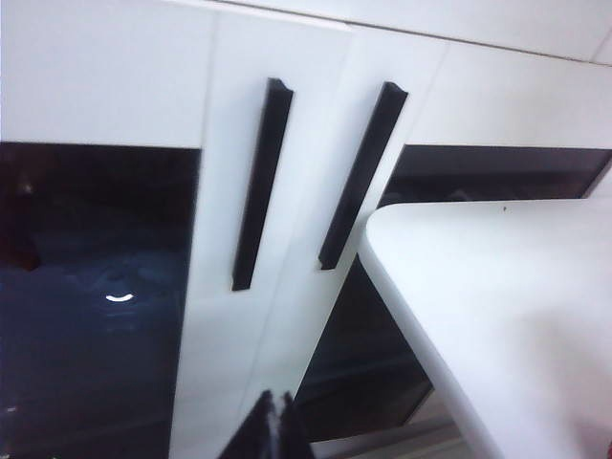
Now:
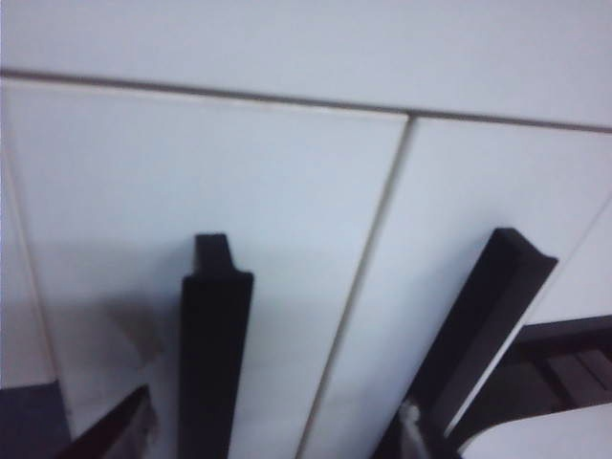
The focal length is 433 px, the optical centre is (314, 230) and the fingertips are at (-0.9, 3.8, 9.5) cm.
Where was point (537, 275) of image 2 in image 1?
[399, 101]
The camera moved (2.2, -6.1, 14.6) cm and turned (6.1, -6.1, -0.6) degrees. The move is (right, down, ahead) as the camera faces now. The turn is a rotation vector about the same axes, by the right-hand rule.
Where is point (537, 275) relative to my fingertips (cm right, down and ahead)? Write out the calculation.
Match in image 1: (399, 101)
Lens distortion: small
Corrected for the turn = (399, 101) rotated by (-6.1, 6.1, 0.6) degrees = (446, 148)
Parallax in y = 148 − 275 = -127 px
Pixels from centre = 148 − 230 = -82 px
Depth = (focal length × move down − pixels from centre × move ahead) ÷ parallax = (433 × (-6.1) − (-82) × 14.6) ÷ (-127) = (-2641.3 − (-1197.2)) ÷ (-127) = -1444.1 ÷ (-127) = 11.4 cm
Right of the camera = (x − centre x) × depth ÷ focal length = (537 − 314) × 11.4 ÷ 433 = 5.9 cm
Down from the camera = (y − centre y) × depth ÷ focal length = (275 − 230) × 11.4 ÷ 433 = 1.2 cm
Offset = (right, down, depth) − fingertips = (5.9, 1.2, 11.4) − (-0.9, 3.8, 9.5) = (6.8, -2.6, 1.9) cm
Is that point where the fingertips would close? no
